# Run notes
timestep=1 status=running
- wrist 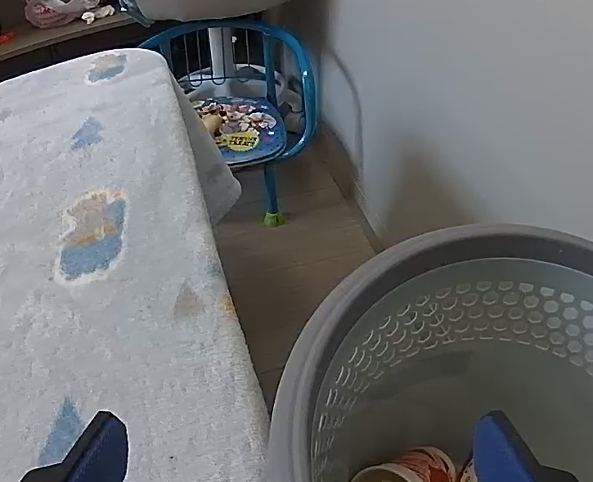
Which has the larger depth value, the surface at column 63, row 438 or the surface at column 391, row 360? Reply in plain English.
The farther one is the surface at column 391, row 360.
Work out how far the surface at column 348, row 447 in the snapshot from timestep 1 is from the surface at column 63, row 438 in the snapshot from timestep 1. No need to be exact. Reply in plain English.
Best guess: 18 cm.
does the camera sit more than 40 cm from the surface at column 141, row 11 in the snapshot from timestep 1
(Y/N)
Y
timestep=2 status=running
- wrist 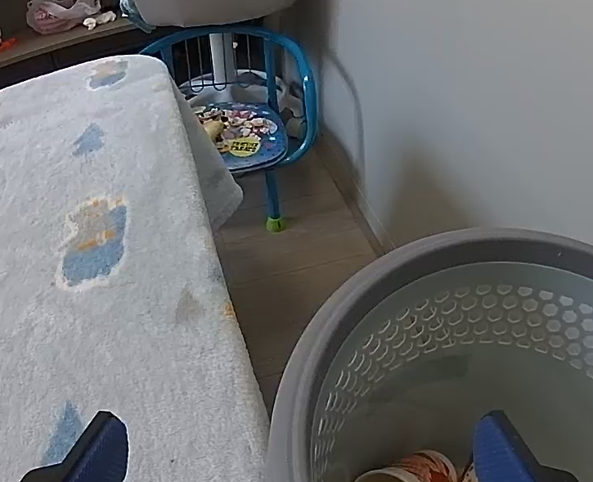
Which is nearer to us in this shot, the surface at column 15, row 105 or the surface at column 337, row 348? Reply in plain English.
Looks like the surface at column 337, row 348.
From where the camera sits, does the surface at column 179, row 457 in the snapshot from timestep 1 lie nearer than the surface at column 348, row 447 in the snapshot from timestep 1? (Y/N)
Y
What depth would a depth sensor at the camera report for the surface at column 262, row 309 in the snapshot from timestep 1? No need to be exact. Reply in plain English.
Estimated at 85 cm.
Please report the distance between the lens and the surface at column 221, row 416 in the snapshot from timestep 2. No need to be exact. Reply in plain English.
The depth is 23 cm.
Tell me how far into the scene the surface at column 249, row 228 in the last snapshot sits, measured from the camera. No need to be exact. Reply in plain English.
Roughly 100 cm from the viewpoint.
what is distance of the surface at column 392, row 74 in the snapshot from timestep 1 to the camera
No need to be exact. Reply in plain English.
The surface at column 392, row 74 in the snapshot from timestep 1 sits about 73 cm away.
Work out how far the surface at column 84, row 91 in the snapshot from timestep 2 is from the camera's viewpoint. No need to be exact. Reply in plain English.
51 cm.
